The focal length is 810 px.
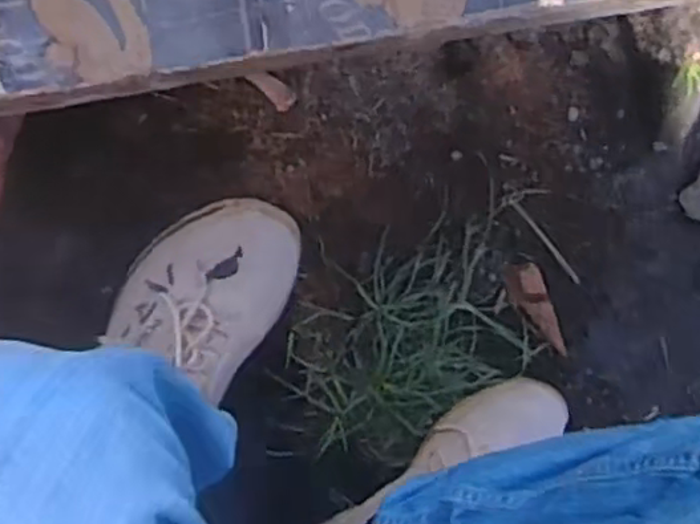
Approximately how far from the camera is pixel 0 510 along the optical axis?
7.85 inches

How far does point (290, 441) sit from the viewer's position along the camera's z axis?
715 mm

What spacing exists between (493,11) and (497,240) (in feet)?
1.03

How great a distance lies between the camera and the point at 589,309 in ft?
2.44

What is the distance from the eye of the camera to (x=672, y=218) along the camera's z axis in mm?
702

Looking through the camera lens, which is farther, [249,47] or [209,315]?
[209,315]

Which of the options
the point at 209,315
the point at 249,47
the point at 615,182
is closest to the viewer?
the point at 249,47

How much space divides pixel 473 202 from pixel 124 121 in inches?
11.67

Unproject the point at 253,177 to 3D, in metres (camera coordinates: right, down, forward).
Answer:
(-0.078, -0.072, 0.683)

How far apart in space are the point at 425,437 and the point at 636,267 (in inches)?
9.78

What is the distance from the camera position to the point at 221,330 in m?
0.63

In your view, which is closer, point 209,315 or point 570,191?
point 209,315

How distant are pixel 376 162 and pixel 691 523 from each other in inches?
15.68

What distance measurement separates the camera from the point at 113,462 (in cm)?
23.4

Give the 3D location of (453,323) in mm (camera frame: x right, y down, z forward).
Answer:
(94, 53, 716)

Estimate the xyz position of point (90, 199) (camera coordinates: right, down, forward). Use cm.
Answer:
(-20.6, -5.2, 67.9)

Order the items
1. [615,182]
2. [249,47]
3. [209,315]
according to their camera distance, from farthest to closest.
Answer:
[615,182]
[209,315]
[249,47]

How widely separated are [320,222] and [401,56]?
155mm

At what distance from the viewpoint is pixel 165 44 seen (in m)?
0.46

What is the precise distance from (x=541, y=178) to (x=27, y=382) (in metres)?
0.54

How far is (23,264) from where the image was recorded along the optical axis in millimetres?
676

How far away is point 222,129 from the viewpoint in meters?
0.67
